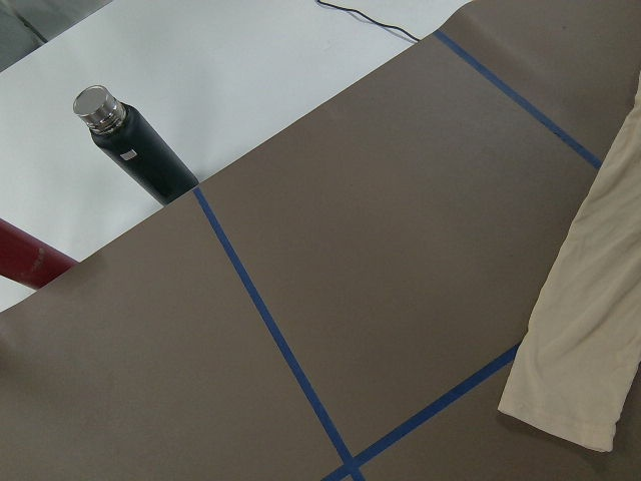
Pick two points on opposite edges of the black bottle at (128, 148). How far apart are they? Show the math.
True size ≈ 6.6 cm
Edges: (116, 161), (151, 126)
Size in the image = √((151 − 116)² + (161 − 126)²) = 49 px
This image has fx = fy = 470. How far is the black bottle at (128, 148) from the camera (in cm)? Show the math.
Distance = focal length × true size ÷ size in the image = 470 × 6.6 ÷ 49 = 63.3 cm
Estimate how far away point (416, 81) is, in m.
0.623
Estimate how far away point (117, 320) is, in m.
0.576
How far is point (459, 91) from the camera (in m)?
0.600
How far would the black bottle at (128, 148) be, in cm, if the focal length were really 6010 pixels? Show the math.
Distance = focal length × true size ÷ size in the image = 6010 × 6.6 ÷ 49 = 809.5 cm
